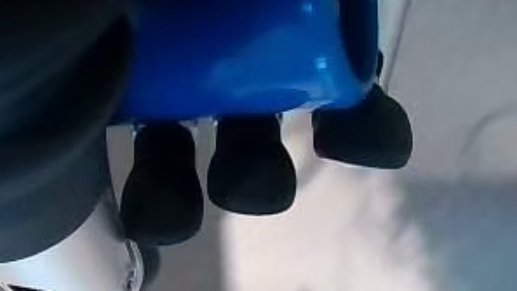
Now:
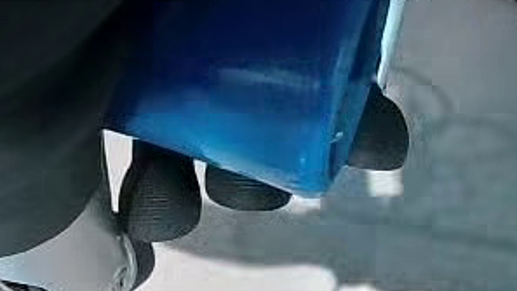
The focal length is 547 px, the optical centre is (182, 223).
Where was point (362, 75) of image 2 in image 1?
on the gripper
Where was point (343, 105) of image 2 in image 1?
on the gripper
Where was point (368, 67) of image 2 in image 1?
on the gripper
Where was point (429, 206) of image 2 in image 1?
out of view
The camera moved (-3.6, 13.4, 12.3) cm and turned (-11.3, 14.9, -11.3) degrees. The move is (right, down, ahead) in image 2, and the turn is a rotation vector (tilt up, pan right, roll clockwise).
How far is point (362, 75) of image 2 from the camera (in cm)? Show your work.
Same point in image 1: it moves with the camera, so can't triangulate
Estimated depth ≈ 8.9 cm
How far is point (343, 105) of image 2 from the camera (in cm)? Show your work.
Same point in image 1: it moves with the camera, so can't triangulate
Estimated depth ≈ 8.6 cm
